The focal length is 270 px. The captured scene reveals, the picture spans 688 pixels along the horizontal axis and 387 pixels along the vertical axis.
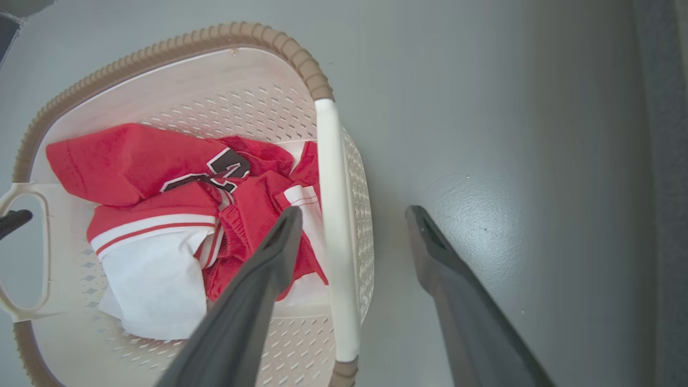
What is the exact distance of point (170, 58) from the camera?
5.34 inches

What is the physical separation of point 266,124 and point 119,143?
0.100 meters

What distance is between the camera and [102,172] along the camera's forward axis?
179 millimetres

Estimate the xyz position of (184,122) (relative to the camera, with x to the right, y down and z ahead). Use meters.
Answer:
(-0.120, -0.052, 0.194)

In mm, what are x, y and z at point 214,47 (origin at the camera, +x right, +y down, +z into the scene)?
(-65, -72, 129)

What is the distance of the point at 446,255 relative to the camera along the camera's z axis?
0.081 meters

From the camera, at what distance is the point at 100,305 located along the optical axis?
0.722 ft

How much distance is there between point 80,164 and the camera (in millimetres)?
176

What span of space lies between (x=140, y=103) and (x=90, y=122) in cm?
4.0

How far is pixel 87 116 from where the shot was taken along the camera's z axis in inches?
6.51

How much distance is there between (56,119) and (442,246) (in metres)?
0.244

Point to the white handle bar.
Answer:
(333, 225)

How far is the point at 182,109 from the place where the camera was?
18.0cm

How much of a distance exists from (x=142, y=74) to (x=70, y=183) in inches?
4.34

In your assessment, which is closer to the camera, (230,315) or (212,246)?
(230,315)

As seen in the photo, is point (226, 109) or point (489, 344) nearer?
point (489, 344)

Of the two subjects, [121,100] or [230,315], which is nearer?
[230,315]

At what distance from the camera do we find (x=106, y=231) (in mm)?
197
